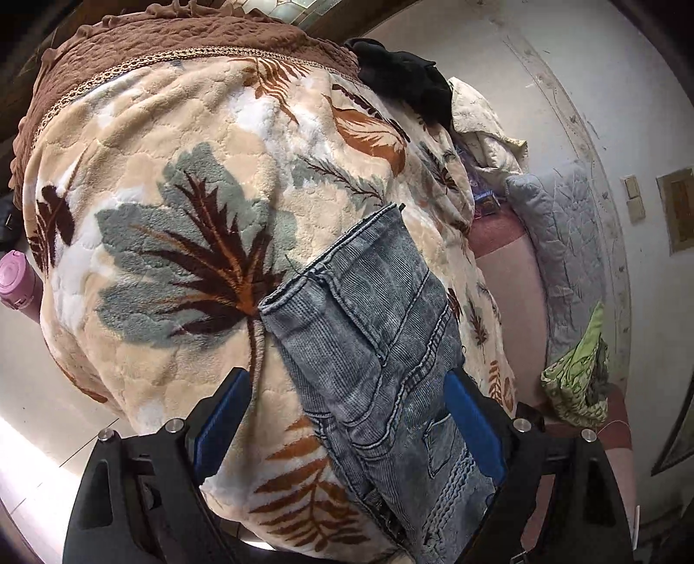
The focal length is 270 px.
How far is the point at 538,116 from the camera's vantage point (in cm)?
58.9

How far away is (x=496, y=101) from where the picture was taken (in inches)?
25.43

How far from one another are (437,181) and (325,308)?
506 mm

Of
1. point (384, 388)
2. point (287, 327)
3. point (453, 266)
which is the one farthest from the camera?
point (453, 266)

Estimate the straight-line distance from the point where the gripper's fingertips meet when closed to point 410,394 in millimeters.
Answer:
64

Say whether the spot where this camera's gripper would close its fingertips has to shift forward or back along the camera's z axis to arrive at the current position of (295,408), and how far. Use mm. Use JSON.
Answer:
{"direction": "forward", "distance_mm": 20}

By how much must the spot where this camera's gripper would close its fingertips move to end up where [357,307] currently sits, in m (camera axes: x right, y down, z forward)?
(0.006, -0.030, 0.015)

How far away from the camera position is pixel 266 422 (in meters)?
0.137

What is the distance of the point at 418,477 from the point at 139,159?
0.288 meters

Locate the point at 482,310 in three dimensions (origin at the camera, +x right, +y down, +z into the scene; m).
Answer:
(0.310, 0.028, 0.549)

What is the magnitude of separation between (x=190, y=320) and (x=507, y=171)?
2.557 ft

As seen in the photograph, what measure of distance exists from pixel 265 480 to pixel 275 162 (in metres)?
0.217

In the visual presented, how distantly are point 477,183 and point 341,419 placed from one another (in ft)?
2.346

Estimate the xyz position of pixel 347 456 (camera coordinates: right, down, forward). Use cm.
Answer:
(0.1, 9.6, 14.2)

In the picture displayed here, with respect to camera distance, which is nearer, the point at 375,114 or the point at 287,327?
the point at 287,327

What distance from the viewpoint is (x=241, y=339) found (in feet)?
0.438

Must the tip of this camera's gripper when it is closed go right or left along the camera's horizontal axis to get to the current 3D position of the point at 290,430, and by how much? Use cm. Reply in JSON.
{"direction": "left", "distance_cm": 3.3}

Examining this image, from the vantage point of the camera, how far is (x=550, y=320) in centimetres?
65.6

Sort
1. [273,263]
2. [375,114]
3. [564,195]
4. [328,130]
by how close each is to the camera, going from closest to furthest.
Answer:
[273,263] < [328,130] < [375,114] < [564,195]

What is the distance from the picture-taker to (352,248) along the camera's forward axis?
0.573 feet

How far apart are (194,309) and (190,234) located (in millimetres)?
42

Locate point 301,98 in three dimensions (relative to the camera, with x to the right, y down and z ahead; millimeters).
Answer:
(-48, -214, 224)

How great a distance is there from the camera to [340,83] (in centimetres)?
32.6

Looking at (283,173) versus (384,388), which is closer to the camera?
(384,388)

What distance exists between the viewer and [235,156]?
0.151 m

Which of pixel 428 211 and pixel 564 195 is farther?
pixel 564 195

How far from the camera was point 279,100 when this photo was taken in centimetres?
19.8
